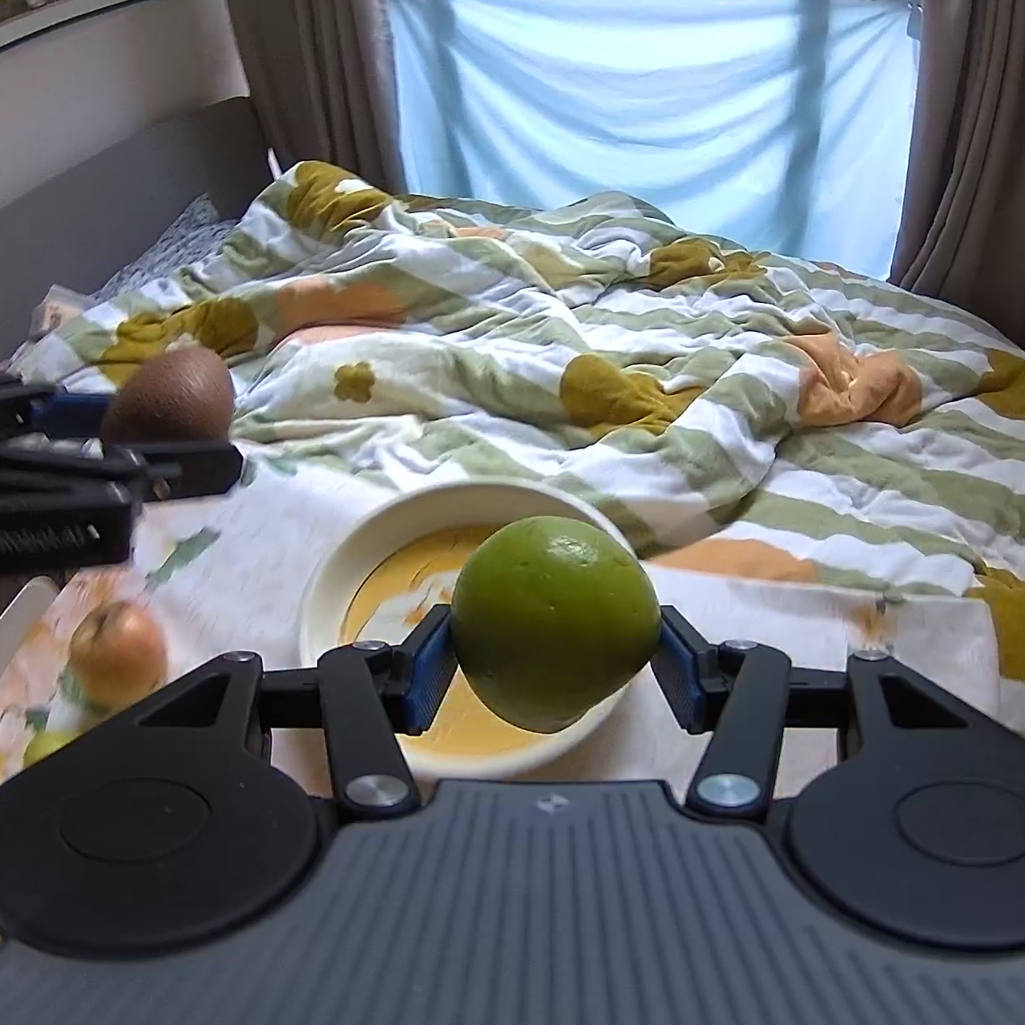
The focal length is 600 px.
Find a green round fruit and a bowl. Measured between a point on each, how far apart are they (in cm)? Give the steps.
Green round fruit: at (557, 618), depth ~ 11.2 cm
Bowl: at (423, 534), depth ~ 38.4 cm
Gap in the image plane ~ 8.4 cm
Depth gap = 38.4 - 11.2 = 27.2 cm
Straight-line distance = sqrt(gap in the image plane**2 + depth gap**2) = sqrt(8.4**2 + 27.2**2) = 28.5 cm
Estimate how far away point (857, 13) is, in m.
0.848
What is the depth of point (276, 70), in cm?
120.6
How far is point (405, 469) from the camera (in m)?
0.705
